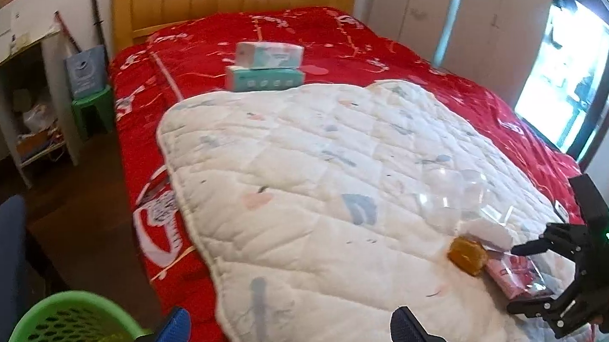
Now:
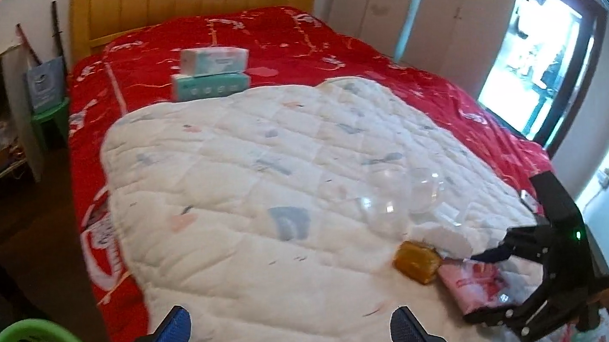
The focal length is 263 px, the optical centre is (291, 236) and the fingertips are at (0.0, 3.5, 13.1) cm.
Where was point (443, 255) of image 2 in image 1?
[489, 249]
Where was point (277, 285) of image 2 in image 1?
[353, 262]
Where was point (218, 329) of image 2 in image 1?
[297, 300]
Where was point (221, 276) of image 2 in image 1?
[300, 251]
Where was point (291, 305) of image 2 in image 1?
[366, 282]
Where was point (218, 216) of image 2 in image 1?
[293, 197]
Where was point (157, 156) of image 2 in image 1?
[224, 139]
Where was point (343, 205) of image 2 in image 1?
[403, 198]
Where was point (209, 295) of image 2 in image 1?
[289, 268]
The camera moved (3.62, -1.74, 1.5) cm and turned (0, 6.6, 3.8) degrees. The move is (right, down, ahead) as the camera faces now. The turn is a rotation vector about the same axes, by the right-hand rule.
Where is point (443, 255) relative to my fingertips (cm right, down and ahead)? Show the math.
In image 1: (489, 249)
Lens distortion: too large to triangulate
Depth by eye ≈ 22.0 cm
Right of the camera ≈ 14.5 cm
Down from the camera ≈ 1.8 cm
From the fingertips = (right, down, depth) − fingertips = (14.5, 1.8, 22.0) − (0.0, 3.5, 13.1) = (14.5, -1.7, 8.9) cm
Between the fingers? no
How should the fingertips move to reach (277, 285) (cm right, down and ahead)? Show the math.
In image 1: (353, 262)
Lens distortion: small
With the camera's turn undone = (353, 262) rotated by (0, -6.6, -3.8) degrees = (323, 258)
Shift in x = 323 − 277 = 46 px
Pixels from centre = 323 − 291 = 32 px
Depth = (focal length × move right − pixels from centre × move ahead) ÷ shift = (263 × 3.62 − 32 × 1.5) ÷ 46 = (952.06 − 48) ÷ 46 = 904.06 ÷ 46 = 19.7 cm
Right of the camera = (x − centre x) × depth ÷ focal length = (277 − 291) × 19.7 ÷ 263 = -1.0 cm
Down from the camera = (y − centre y) × depth ÷ focal length = (285 − 236) × 19.7 ÷ 263 = 3.7 cm
From the fingertips = (right, down, depth) − fingertips = (-1.0, 3.7, 19.7) − (0.0, 3.5, 13.1) = (-1.0, 0.2, 6.6) cm
Between the fingers? no
